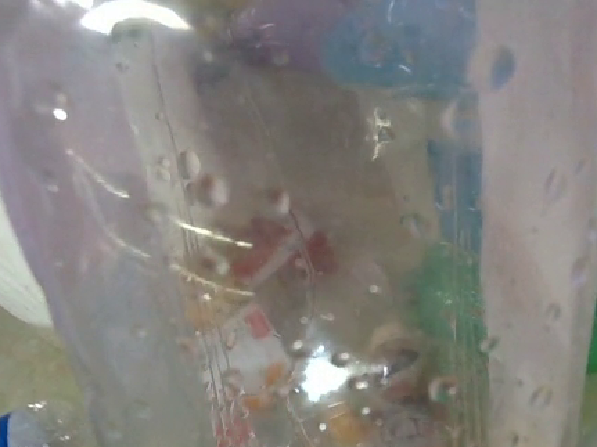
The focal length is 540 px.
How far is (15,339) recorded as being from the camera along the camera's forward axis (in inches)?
20.18

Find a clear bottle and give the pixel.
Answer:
[324,277]

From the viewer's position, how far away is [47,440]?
0.37 m

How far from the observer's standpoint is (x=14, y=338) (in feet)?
1.69

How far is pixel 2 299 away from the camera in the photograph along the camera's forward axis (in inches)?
16.74

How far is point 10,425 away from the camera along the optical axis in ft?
1.19
